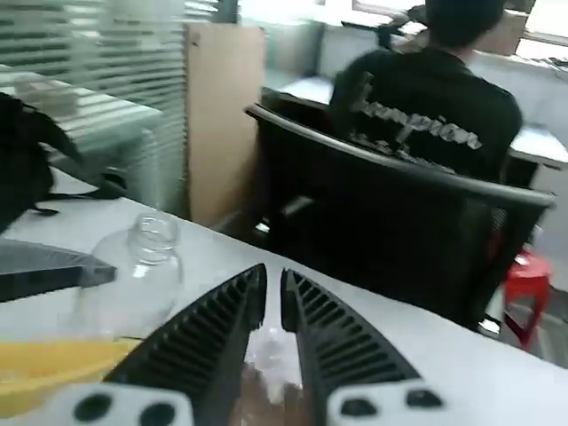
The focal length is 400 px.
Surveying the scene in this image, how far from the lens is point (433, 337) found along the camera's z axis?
1.634 ft

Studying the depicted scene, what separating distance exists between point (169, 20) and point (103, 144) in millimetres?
392

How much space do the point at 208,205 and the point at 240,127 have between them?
0.941 feet

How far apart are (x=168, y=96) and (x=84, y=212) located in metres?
0.60

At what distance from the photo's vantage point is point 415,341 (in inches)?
19.33

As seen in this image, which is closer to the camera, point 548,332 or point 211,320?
point 211,320

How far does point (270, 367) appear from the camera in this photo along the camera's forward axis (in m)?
0.44

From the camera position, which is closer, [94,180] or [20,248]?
[20,248]

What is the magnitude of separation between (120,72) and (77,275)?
3.058 ft

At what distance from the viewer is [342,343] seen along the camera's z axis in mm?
93

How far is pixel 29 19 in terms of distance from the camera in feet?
2.62

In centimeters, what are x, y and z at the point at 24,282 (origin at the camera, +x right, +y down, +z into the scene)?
(-12.0, 3.5, 19.1)

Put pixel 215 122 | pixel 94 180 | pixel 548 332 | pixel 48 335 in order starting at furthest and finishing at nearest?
pixel 548 332 → pixel 215 122 → pixel 94 180 → pixel 48 335

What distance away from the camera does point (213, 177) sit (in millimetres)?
1314

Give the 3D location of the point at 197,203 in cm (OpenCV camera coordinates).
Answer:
(-25.9, -1.8, 127.3)

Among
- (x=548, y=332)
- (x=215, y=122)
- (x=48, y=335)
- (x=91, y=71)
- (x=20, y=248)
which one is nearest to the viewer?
(x=20, y=248)

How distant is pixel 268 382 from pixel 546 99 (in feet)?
6.49

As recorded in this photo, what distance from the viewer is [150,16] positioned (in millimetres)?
1032

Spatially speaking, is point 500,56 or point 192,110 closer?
point 192,110

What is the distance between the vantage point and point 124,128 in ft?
3.29

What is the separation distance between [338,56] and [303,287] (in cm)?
217.7

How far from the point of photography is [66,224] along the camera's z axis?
0.61 meters

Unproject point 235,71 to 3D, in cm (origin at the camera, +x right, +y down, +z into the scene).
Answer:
(-13.6, -43.1, 126.1)
